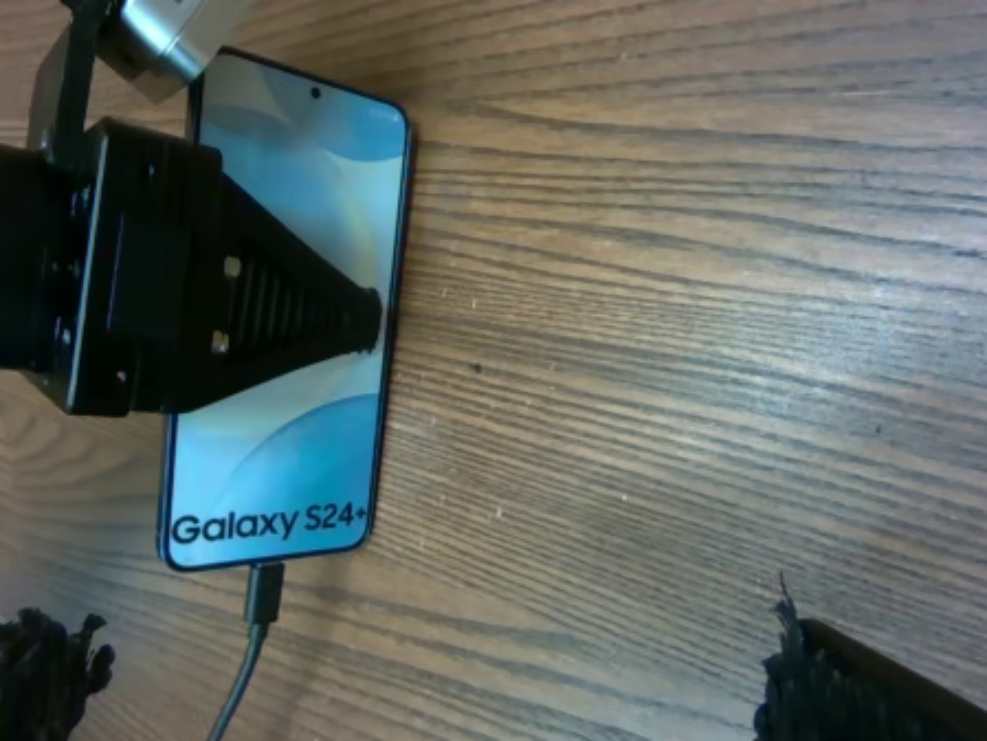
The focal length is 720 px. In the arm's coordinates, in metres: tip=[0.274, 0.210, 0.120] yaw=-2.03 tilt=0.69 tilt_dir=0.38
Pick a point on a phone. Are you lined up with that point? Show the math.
Phone: at (271, 469)
Going straight down, the gripper lands at: (672, 519)
Gap right in the image ~ -0.118 m
Gap up in the image ~ 0.011 m
Image right, in the arm's axes = (cos(yaw), sin(yaw)) = (cos(-2.03), sin(-2.03)) = (-0.443, -0.896)
Image up, in the arm's axes = (-sin(yaw), cos(yaw)) = (0.896, -0.443)
Move = gap right * image right + gap up * image up = -0.118 * (-0.443, -0.896) + 0.011 * (0.896, -0.443) = (0.062, 0.101) m
New position = tip + move = (0.274, 0.210) + (0.062, 0.101) = (0.336, 0.311) m
Distance to move = sqrt(0.062**2 + 0.101**2) = 0.119 m
Lined up (within 0.02 m)? 0.119 >= 0.02, so no
